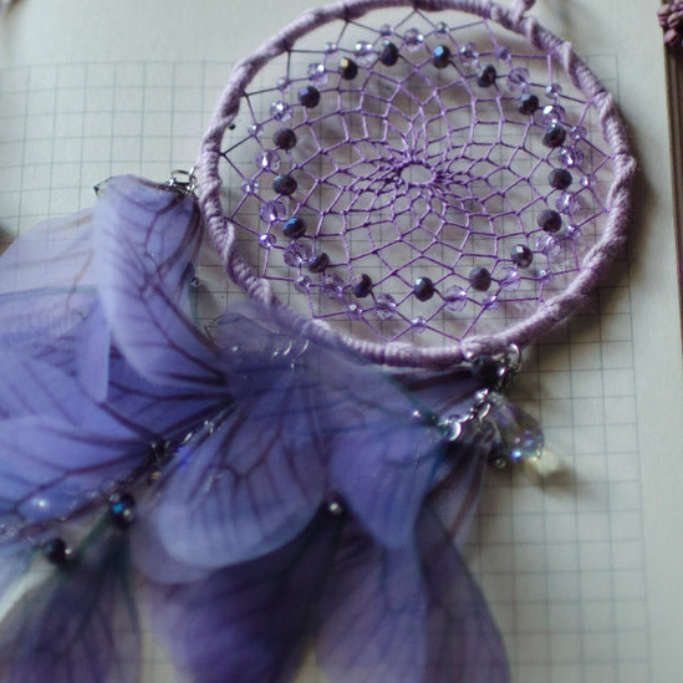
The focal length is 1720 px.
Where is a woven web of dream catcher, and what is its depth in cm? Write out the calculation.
Position in the image: (416, 177)
Edge pixels: (199, 158), (627, 192)
Size in the image = √((627 - 199)² + (192 - 158)²) = 429 px
Actual size ≈ 6.8 cm
Depth = focal length × actual size / size in the image = 1720 × 6.8 / 429 = 27.3 cm
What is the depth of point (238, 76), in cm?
27.9
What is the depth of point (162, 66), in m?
0.285
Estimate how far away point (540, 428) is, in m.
0.261
